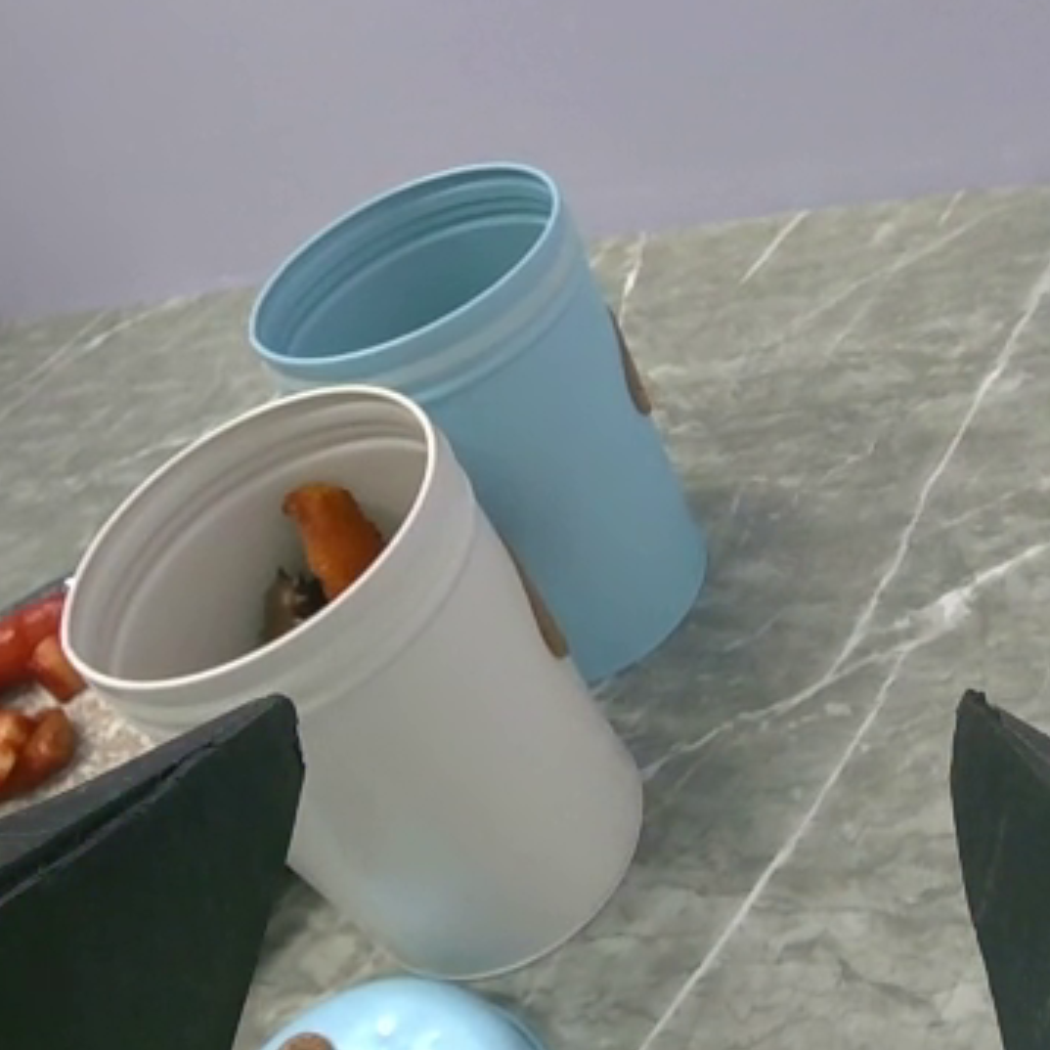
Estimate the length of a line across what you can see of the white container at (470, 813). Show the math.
True size ≈ 18.2 cm
Edges: (170, 461), (606, 896)
Size in pixels = √((606 − 170)² + (896 − 461)²) = 616 px
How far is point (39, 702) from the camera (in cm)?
51.0
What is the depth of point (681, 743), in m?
0.395
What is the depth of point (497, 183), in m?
0.385
